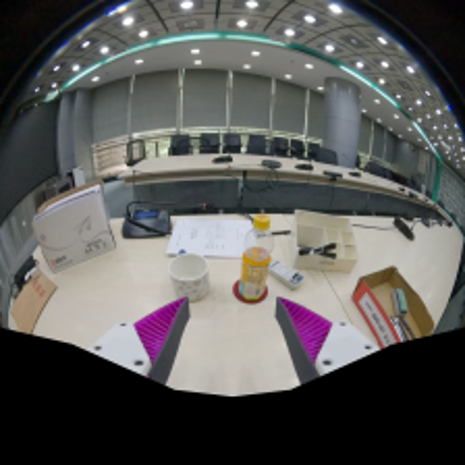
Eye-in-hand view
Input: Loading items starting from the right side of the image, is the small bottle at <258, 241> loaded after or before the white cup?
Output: Before.
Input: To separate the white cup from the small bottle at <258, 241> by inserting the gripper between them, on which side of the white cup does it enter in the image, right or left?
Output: Right.
